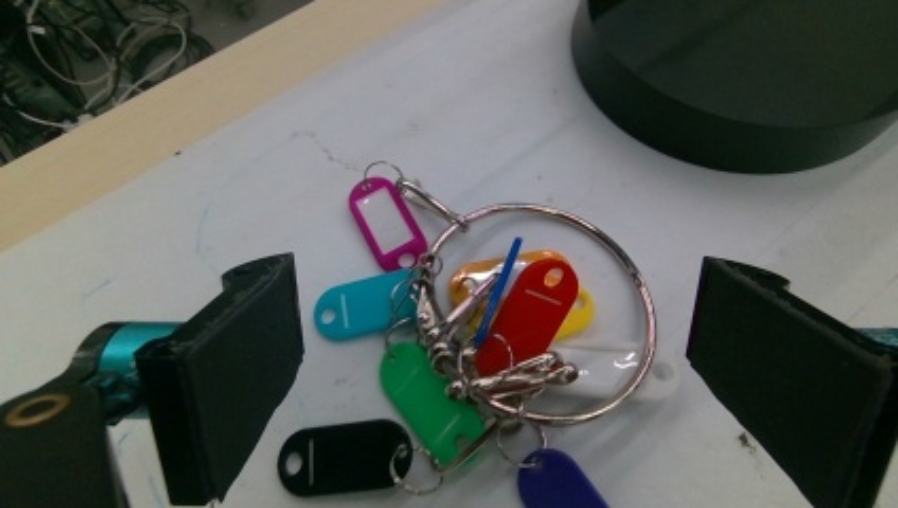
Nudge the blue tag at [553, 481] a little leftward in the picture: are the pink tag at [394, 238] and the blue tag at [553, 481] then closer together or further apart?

Closer together.

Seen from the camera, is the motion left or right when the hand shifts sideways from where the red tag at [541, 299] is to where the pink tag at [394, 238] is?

Left.

